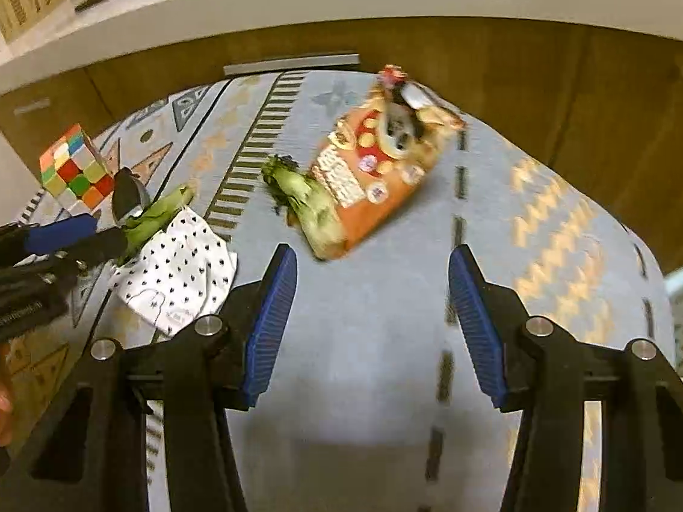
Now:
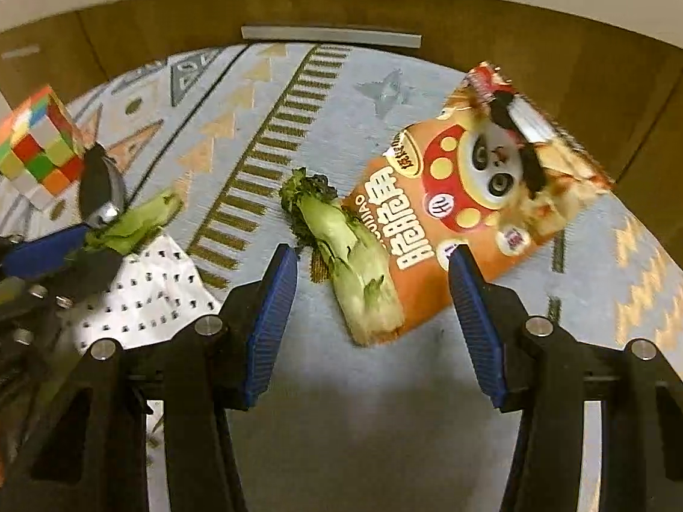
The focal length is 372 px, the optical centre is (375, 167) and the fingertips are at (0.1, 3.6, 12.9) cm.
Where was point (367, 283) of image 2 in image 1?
[319, 212]
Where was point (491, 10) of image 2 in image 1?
[414, 25]
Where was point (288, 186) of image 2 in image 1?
[267, 166]
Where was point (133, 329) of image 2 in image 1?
[164, 279]
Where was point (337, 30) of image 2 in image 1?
[296, 59]
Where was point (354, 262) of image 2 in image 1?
[310, 202]
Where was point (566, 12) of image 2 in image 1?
[469, 17]
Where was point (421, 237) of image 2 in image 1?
[356, 185]
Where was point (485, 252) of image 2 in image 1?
[395, 185]
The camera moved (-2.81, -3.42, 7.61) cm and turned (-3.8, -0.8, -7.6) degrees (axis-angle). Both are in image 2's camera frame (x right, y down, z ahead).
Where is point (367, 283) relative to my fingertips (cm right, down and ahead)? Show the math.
Match in image 1: (319, 212)
Lens distortion: small
Without the rotation = (319, 212) rotated by (3.8, 0.8, 7.6) degrees = (321, 180)
Parallax in y = 180 − 283 = -103 px
Pixels from centre = 180 − 167 = 13 px
Depth = (focal length × move down − pixels from centre × move ahead) / parallax = (372 × (-3.42) − 13 × 7.61) / (-103) = (-1272.24 − 98.93) / (-103) = -1371.17 / (-103) = 13.3 cm
Right of the camera ≈ -0.3 cm
Down from the camera ≈ 4.3 cm
From the fingertips = (right, down, depth) − fingertips = (-0.3, 4.3, 13.3) − (0.1, 3.6, 12.9) = (-0.4, 0.7, 0.4) cm
Between the fingers? yes
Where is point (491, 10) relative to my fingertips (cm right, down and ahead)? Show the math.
Match in image 1: (414, 25)
Lens distortion: too large to triangulate
Depth by eye ≈ 23.2 cm
Right of the camera ≈ 8.1 cm
Down from the camera ≈ -10.8 cm
From the fingertips = (right, down, depth) − fingertips = (8.1, -10.8, 23.2) − (0.1, 3.6, 12.9) = (8.0, -14.4, 10.3) cm
Between the fingers? no
